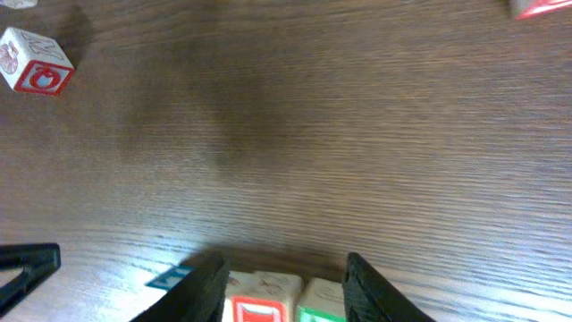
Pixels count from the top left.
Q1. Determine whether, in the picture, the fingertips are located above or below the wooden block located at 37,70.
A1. below

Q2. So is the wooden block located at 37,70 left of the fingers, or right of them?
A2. left

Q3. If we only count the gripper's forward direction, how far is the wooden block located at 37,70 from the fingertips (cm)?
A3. 13.8 cm

